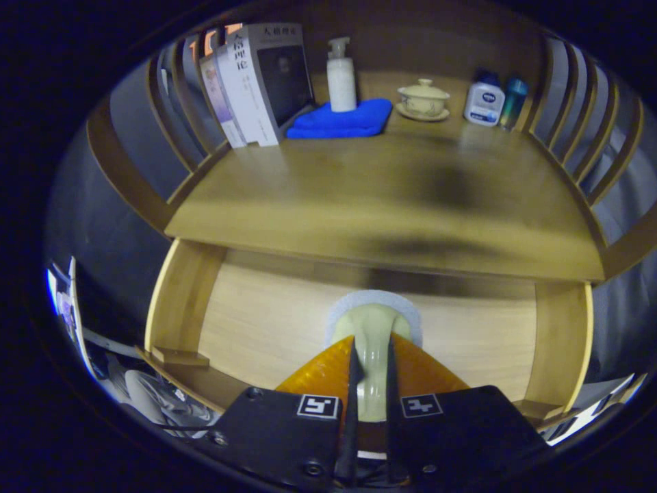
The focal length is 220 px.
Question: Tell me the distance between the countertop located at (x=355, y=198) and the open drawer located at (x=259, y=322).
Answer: 8.7 inches.

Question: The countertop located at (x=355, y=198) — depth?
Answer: 7.8 inches.

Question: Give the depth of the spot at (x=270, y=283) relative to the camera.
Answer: 11.9 inches.

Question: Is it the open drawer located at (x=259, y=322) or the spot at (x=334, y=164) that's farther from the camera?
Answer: The open drawer located at (x=259, y=322).

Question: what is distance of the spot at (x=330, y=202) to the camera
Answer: 7.9 inches.

